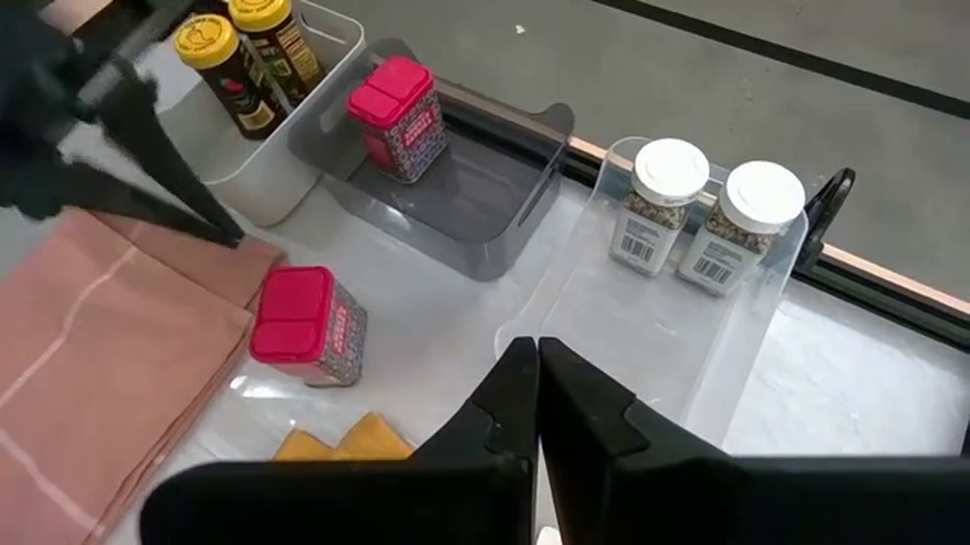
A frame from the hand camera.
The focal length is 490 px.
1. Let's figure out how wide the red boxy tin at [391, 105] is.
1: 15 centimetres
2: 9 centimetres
2: 9 centimetres
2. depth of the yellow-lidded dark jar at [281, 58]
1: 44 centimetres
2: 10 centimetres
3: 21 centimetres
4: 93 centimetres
1: 44 centimetres
